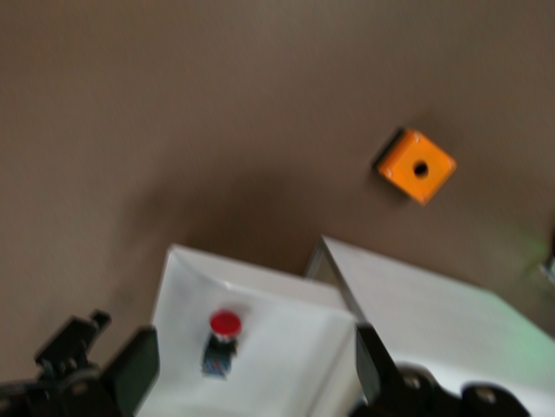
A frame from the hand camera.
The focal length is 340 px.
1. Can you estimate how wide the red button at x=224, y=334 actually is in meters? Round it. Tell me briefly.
0.04 metres, roughly.
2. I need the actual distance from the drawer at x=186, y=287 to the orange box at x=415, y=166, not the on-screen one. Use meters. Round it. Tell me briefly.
About 0.35 metres, straight-line.
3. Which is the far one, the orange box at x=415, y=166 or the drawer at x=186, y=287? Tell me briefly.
The orange box is deeper.
